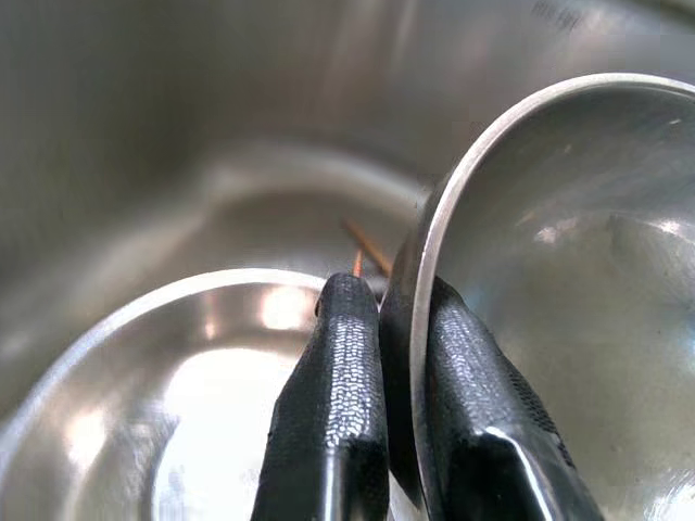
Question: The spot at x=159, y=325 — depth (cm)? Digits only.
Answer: 20.3

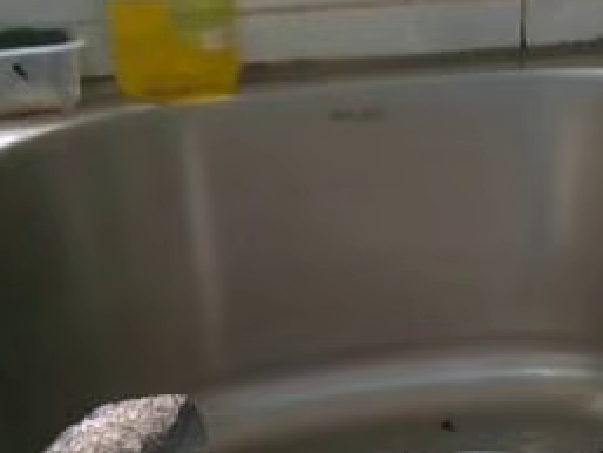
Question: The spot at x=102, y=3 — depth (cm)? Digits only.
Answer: 56.6

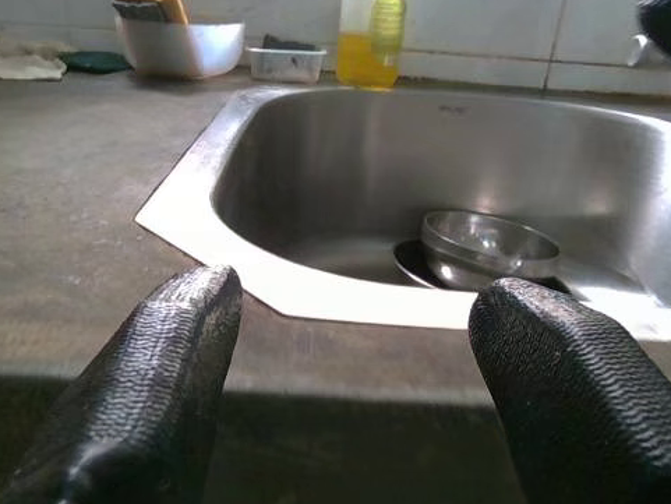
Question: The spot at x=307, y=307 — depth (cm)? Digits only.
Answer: 19.3

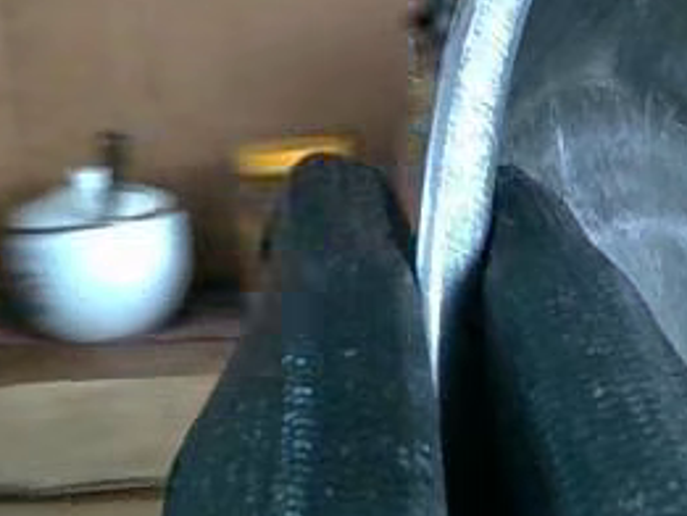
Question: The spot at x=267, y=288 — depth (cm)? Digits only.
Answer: 7.6

